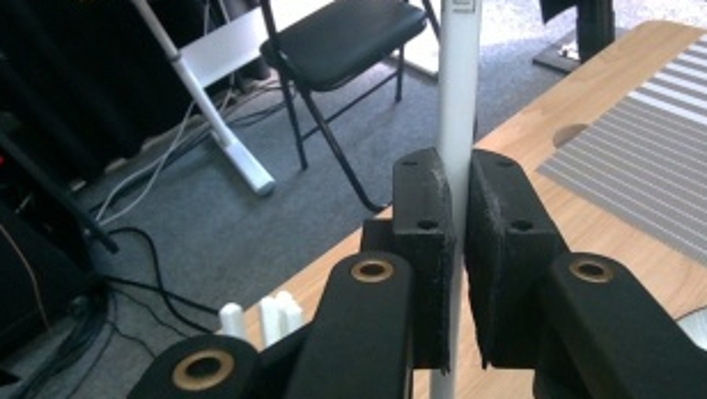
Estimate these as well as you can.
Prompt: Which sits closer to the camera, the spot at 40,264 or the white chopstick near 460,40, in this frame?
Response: white chopstick near 460,40

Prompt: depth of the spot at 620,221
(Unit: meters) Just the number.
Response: 0.42

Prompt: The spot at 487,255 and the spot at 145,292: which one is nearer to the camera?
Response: spot at 487,255

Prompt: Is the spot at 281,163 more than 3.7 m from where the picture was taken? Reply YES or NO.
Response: NO

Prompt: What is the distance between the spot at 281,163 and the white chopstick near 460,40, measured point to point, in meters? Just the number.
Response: 1.65

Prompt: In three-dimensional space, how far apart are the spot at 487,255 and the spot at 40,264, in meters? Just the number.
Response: 1.48

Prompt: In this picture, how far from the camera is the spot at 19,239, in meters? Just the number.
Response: 1.25

